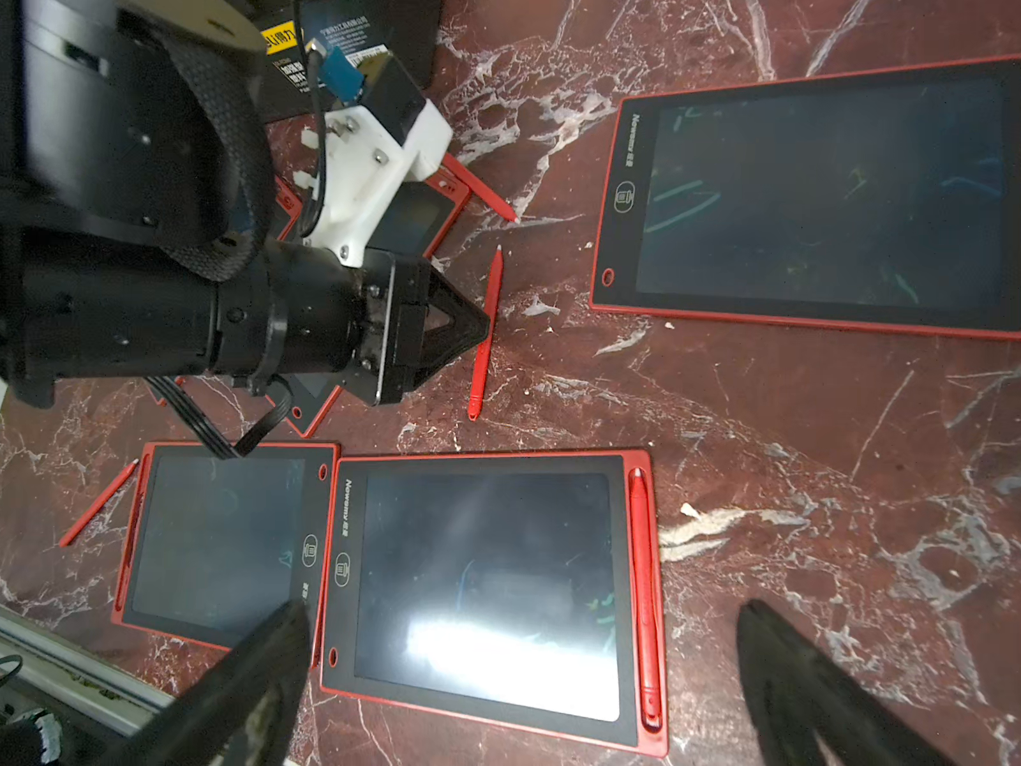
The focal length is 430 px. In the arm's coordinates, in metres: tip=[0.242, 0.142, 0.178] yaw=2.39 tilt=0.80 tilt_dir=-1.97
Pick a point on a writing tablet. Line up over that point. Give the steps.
Writing tablet: at (494, 586)
Going straight down, the gripper lands at: (616, 553)
Offset right in the image ≈ -0.074 m
Offset up in the image ≈ -0.022 m
Image right, in the arm's axes = (cos(yaw), sin(yaw)) = (cos(2.39), sin(2.39)) = (-0.731, 0.683)
Image up, in the arm's axes = (-sin(yaw), cos(yaw)) = (-0.683, -0.731)
Move = offset right × image right + offset up × image up = -0.074 × (-0.731, 0.683) + (-0.022) × (-0.683, -0.731) = (0.069, -0.034) m
Goal = tip + move = (0.242, 0.142) + (0.069, -0.034) = (0.311, 0.108) m
Length of the move = √(0.069² + (-0.034)²) = 0.077 m
Lined up to begin with (within 0.02 m)? 0.077 ≥ 0.02, so no
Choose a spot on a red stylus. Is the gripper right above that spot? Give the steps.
Red stylus: at (498, 259)
Going straight down, the gripper lands at: (616, 553)
Offset right in the image ≈ -0.073 m
Offset up in the image ≈ 0.182 m
Image right, in the arm's axes = (cos(yaw), sin(yaw)) = (cos(2.39), sin(2.39)) = (-0.731, 0.683)
Image up, in the arm's axes = (-sin(yaw), cos(yaw)) = (-0.683, -0.731)
Move = offset right × image right + offset up × image up = -0.073 × (-0.731, 0.683) + 0.182 × (-0.683, -0.731) = (-0.071, -0.183) m
Goal = tip + move = (0.242, 0.142) + (-0.071, -0.183) = (0.171, -0.041) m
Length of the move = √((-0.071)² + (-0.183)²) = 0.196 m
Lined up (within 0.02 m)? 0.196 ≥ 0.02, so no
